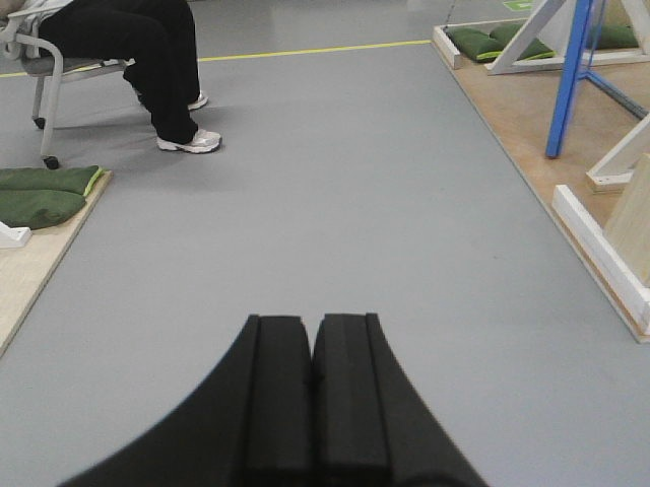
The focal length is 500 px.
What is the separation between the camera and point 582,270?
4.535 feet

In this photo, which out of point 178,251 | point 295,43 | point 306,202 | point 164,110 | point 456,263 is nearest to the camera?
point 456,263

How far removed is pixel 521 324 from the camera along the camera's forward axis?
124.5 cm

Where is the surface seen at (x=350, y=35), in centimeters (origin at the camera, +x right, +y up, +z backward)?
(24.8, 124.4, -336.0)

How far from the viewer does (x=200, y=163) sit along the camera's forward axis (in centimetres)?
207.9

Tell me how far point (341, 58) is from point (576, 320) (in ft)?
7.198

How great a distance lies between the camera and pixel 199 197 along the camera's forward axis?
73.39 inches

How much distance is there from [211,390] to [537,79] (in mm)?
2662

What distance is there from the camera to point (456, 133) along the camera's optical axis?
2.100 m

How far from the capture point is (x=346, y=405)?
107 millimetres

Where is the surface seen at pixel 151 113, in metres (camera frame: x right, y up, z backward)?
(-0.666, 0.446, -2.077)

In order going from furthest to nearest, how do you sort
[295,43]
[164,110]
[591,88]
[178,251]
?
[295,43] → [591,88] → [164,110] → [178,251]

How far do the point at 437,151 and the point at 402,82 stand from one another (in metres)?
0.765

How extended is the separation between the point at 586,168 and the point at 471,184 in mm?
393

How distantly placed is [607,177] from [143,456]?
183.7 cm

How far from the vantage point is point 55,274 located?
5.108 ft

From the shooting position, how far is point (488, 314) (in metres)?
1.280

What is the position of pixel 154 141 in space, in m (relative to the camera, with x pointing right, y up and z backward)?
(-0.717, 0.361, -2.277)

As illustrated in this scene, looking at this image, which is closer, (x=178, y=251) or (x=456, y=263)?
(x=456, y=263)

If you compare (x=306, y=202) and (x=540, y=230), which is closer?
(x=540, y=230)

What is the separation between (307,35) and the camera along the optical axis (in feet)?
11.318

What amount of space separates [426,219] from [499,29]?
1792 mm

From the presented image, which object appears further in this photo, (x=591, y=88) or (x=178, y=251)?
(x=591, y=88)
